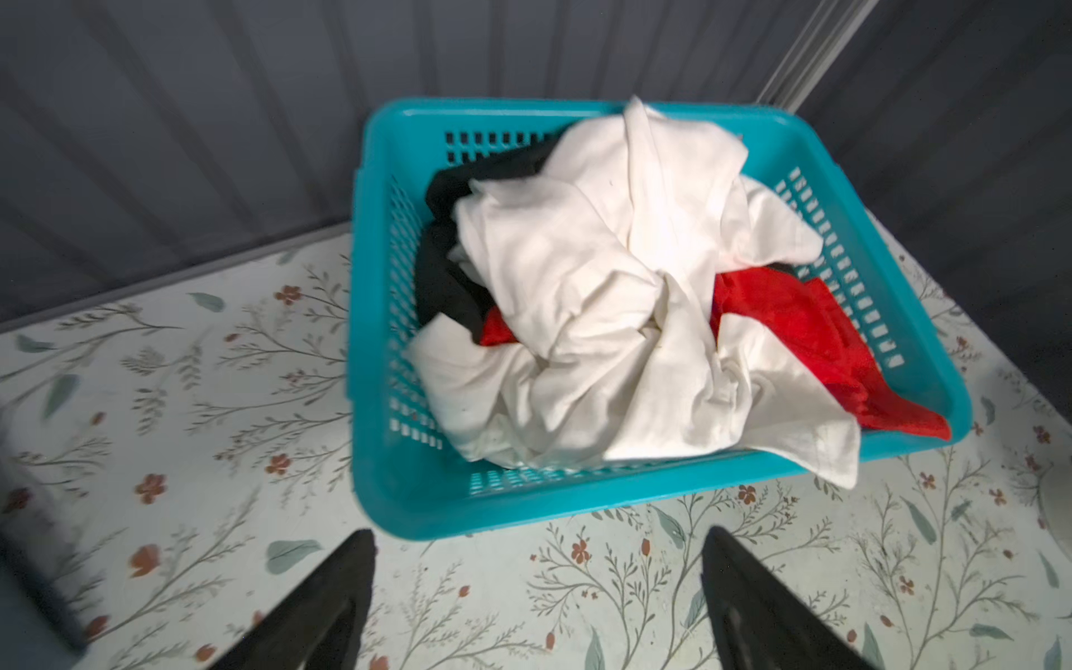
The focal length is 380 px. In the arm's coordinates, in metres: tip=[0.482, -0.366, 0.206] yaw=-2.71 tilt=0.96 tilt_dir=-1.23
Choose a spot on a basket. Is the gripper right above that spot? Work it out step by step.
Basket: pixel (400, 498)
Spot straight below the gripper: (499, 551)
Offset right in the image ≈ -0.050 m
Offset up in the image ≈ 0.020 m
Image right, in the arm's axes = (cos(yaw), sin(yaw)) = (cos(-2.71), sin(-2.71)) = (-0.908, -0.418)
Image up, in the arm's axes = (-sin(yaw), cos(yaw)) = (0.418, -0.908)
Move = offset right × image right + offset up × image up = -0.050 × (-0.908, -0.418) + 0.020 × (0.418, -0.908) = (0.054, 0.003) m
Goal = tip + move = (0.482, -0.366) + (0.054, 0.003) = (0.536, -0.363) m
Length of the move = √(0.054² + 0.003²) = 0.054 m
Lined up (within 0.02 m)? 0.054 ≥ 0.02, so no
